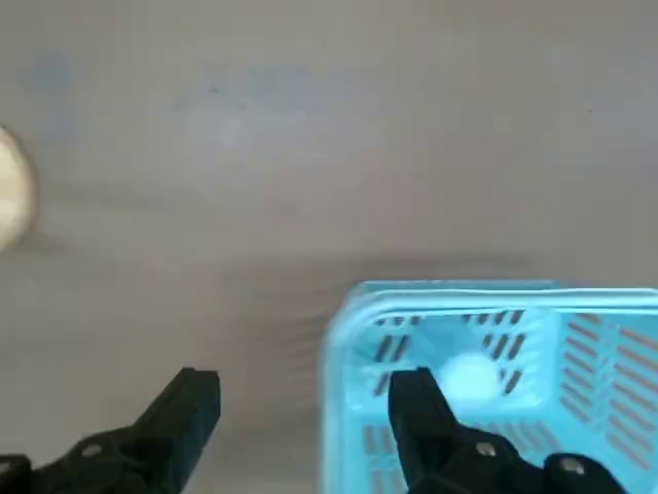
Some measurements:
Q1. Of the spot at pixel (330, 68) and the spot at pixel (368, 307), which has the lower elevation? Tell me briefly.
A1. It's the spot at pixel (330, 68).

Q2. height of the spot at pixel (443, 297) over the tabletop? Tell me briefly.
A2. It's 14.9 cm up.

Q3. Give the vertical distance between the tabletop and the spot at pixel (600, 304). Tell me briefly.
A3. It's 15.2 cm up.

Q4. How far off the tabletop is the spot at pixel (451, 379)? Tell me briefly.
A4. It's 8.4 cm up.

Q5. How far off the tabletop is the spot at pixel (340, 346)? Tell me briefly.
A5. It's 15.0 cm up.

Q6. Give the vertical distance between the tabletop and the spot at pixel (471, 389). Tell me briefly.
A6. Its height is 8.8 cm.

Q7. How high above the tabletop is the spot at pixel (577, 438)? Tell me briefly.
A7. It's 5.5 cm up.

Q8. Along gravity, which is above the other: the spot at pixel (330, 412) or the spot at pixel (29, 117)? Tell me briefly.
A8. The spot at pixel (330, 412) is higher.

